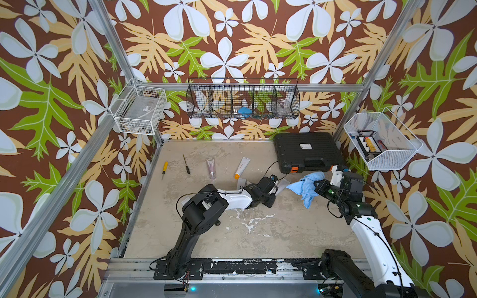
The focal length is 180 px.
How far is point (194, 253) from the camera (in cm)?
80.4
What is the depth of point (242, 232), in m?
0.86
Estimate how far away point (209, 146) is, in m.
1.22
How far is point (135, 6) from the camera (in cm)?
70.6
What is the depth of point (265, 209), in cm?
92.9
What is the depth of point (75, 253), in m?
0.61
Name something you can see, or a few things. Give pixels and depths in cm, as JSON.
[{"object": "black base rail", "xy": [311, 268], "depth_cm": 75.6}, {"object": "yellow handle screwdriver", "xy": [166, 164], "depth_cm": 109.3}, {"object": "blue item in basket", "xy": [245, 111], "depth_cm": 96.3}, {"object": "black box in basket", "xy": [367, 143], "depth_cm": 84.7}, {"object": "black plastic tool case", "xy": [299, 152], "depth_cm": 110.2}, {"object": "black wire basket", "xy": [216, 98], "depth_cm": 100.5}]
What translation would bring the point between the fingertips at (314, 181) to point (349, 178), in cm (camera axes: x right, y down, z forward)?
2.9, -3.6, -21.2
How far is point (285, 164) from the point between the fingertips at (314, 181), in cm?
22.2
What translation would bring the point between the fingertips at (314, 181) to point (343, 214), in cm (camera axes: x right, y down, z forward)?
-0.9, 7.2, -24.4
